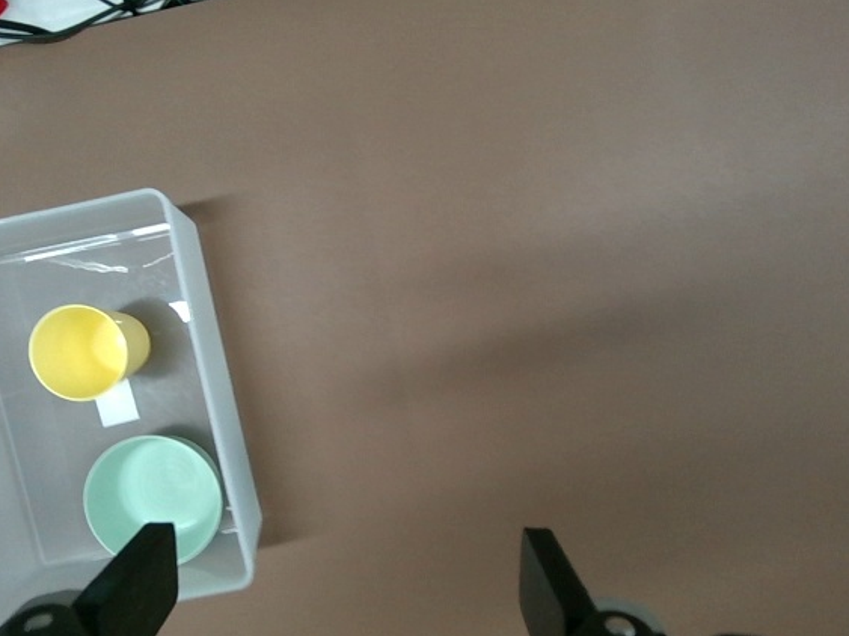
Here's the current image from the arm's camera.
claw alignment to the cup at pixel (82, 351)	left by 25.6 cm; up by 2.0 cm
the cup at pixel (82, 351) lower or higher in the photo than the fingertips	higher
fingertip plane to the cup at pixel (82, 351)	34.4 cm
